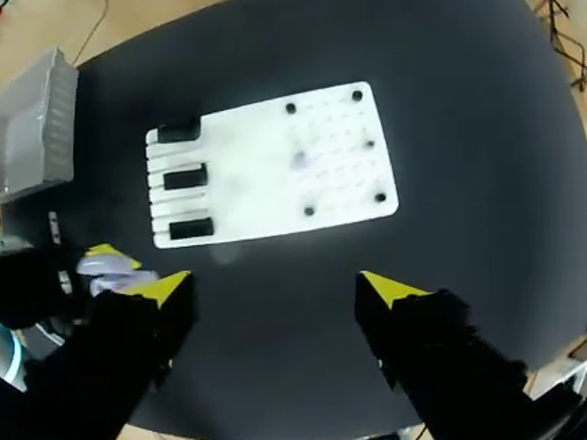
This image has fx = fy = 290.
> Which one is deeper in the image, the spot at pixel (151,76) or the spot at pixel (69,31)?
the spot at pixel (69,31)
> Please tell me the depth of the spot at pixel (191,253) as seen from the camera. A rough figure will do. Write numbers in words.
thirty-four centimetres
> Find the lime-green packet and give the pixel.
lime-green packet not visible
